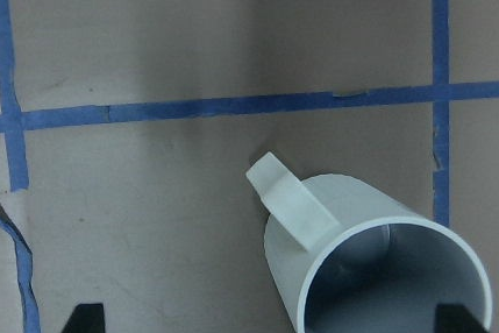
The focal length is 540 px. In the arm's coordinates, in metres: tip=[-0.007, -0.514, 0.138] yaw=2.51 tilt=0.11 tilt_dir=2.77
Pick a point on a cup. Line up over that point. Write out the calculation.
Cup: pixel (364, 269)
Going straight down, the gripper lands at: (219, 203)
Gap right in the picture ≈ 0.085 m
Gap up in the picture ≈ -0.043 m
Picture right, in the arm's axes = (cos(yaw), sin(yaw)) = (cos(2.51), sin(2.51)) = (-0.807, 0.590)
Picture up, in the arm's axes = (-sin(yaw), cos(yaw)) = (-0.590, -0.807)
Move = gap right × picture right + gap up × picture up = 0.085 × (-0.807, 0.590) + (-0.043) × (-0.590, -0.807) = (-0.043, 0.085) m
Goal = tip + move = (-0.007, -0.514) + (-0.043, 0.085) = (-0.050, -0.429) m
Length of the move = √((-0.043)² + 0.085²) = 0.095 m
Lined up before moving (within 0.02 m)? 0.095 ≥ 0.02, so no
